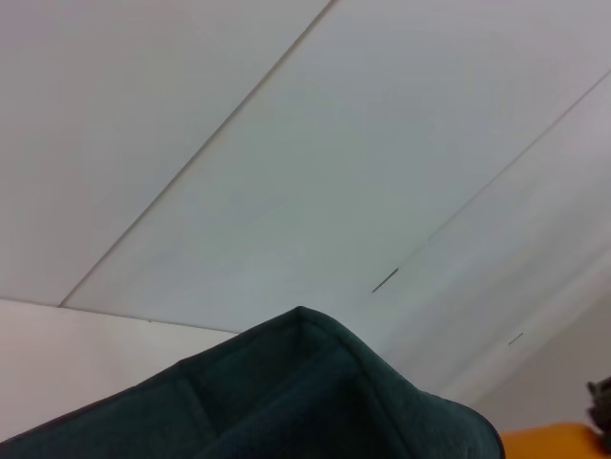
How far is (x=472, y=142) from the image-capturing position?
0.571m

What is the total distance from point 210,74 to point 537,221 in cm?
62.0

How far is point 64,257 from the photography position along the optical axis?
39.9cm

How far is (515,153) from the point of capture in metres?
0.634

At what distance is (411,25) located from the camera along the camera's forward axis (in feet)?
1.339

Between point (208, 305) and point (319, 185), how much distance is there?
0.515 feet

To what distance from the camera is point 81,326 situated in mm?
442

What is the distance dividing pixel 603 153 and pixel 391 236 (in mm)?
348

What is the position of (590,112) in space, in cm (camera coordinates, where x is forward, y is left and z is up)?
(65.8, -32.6, 13.5)

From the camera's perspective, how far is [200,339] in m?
0.557

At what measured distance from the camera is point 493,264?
859 mm

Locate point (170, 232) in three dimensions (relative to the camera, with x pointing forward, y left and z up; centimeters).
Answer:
(43.6, 9.6, 0.0)

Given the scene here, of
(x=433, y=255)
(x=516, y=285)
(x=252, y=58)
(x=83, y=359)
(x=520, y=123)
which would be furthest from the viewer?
(x=516, y=285)

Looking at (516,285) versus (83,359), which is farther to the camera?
(516,285)

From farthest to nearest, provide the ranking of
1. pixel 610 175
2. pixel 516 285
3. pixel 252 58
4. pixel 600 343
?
pixel 600 343
pixel 516 285
pixel 610 175
pixel 252 58

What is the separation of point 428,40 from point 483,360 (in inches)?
39.44

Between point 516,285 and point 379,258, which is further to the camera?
point 516,285

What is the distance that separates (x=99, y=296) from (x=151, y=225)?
0.079m

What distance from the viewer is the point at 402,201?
0.582 meters

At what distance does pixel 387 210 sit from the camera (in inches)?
22.85

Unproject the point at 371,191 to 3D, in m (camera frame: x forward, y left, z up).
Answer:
(0.539, -0.067, 0.038)

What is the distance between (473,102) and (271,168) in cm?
20.2

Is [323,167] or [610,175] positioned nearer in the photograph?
[323,167]
